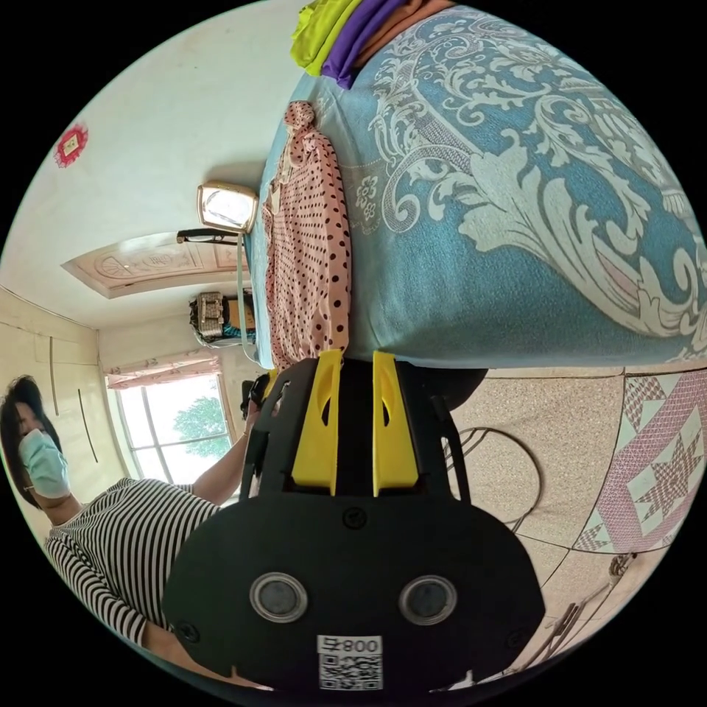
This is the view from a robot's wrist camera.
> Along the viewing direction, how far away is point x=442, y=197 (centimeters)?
12.6 cm.
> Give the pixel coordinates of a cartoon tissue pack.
Cartoon tissue pack not visible.
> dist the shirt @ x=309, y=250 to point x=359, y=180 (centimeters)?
17.9 cm.
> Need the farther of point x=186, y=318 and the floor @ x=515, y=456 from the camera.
Point x=186, y=318.
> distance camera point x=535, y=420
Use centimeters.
59.4 cm.
